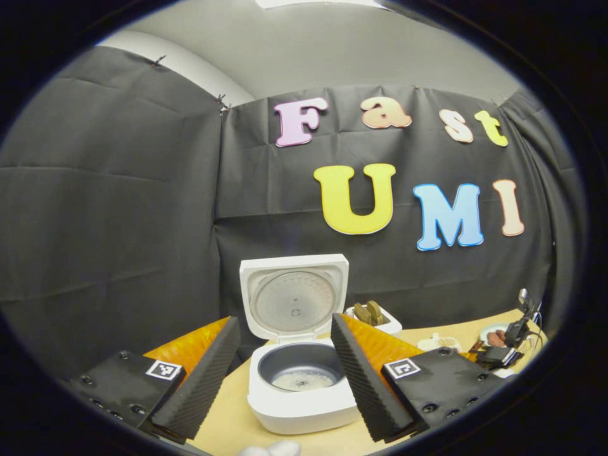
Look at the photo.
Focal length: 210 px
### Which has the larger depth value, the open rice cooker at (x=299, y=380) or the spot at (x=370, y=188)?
the spot at (x=370, y=188)

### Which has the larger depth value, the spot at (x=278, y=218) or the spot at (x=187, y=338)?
the spot at (x=278, y=218)

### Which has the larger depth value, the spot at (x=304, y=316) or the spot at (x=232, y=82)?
the spot at (x=232, y=82)

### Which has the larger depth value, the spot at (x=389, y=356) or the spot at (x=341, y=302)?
the spot at (x=341, y=302)

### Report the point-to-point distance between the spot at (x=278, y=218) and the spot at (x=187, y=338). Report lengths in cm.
around 85.9 centimeters

